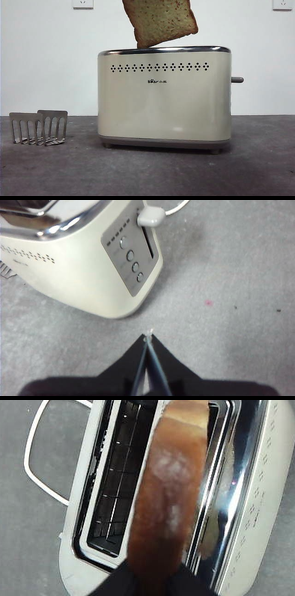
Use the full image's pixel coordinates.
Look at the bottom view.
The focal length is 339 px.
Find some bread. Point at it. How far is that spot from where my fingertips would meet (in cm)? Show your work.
Where the fingertips would meet: at (151, 557), depth ≈ 13.3 cm
Bread: at (168, 489), depth ≈ 9.2 cm
Ahead = object depth - fingertip depth = 9.2 - 13.3 = -4.1 cm
Right of the fingertips ≈ 0.5 cm
Down from the fingertips ≈ -2.7 cm
Distance = √(ahead² + right² + down²) = √((-4.1)² + 0.5² + (-2.7)²) = 4.9 cm
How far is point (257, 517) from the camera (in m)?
0.29
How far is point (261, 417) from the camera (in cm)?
24.0
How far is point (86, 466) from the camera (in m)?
0.31
